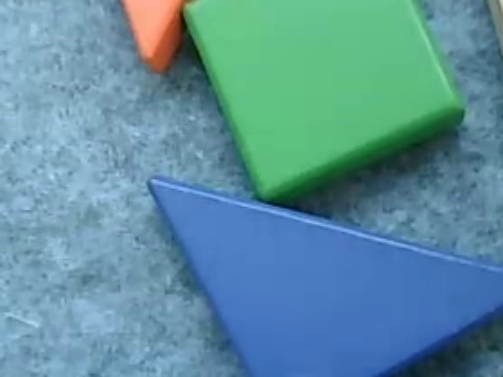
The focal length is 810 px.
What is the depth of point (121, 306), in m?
0.135
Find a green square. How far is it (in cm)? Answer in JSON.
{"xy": [326, 69], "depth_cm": 12.6}
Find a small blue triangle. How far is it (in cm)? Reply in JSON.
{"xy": [326, 307], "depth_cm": 12.3}
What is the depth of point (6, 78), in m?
0.140
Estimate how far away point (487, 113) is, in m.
0.132
